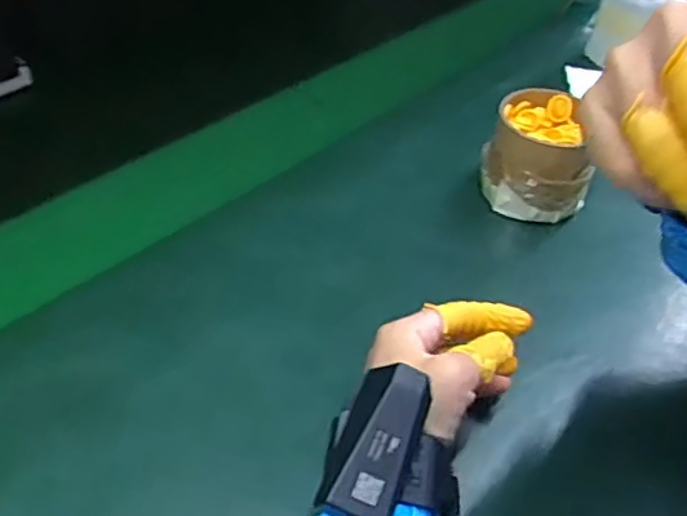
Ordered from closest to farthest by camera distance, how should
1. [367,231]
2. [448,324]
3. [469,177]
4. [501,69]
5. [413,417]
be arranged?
[413,417], [448,324], [367,231], [469,177], [501,69]

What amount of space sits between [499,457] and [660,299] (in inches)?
7.00

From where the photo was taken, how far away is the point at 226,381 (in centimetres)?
44.1

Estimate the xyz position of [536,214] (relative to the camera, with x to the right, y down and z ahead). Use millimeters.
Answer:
(149, -33, 561)

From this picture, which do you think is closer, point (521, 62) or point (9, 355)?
point (9, 355)

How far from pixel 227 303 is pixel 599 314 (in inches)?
10.34

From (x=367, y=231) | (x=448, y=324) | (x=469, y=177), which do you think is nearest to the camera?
(x=448, y=324)

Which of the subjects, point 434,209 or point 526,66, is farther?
point 526,66

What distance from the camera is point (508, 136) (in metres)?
0.544

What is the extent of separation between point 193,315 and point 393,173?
0.213 m

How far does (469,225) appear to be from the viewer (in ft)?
1.881

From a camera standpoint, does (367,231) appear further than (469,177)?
No

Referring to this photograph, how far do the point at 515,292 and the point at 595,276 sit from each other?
0.063m

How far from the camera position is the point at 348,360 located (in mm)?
457

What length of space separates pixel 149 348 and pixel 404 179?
0.829 ft

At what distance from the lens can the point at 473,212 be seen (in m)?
0.585

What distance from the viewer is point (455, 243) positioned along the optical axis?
55.4cm

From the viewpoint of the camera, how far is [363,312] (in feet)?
1.605

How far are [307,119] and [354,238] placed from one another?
0.155m

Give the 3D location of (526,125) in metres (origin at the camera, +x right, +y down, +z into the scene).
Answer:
(0.139, -0.101, 0.553)

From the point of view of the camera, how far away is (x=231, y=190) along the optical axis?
1.883 ft

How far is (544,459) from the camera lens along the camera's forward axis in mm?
474

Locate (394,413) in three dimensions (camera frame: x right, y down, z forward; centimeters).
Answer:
(2.2, 6.7, 31.3)
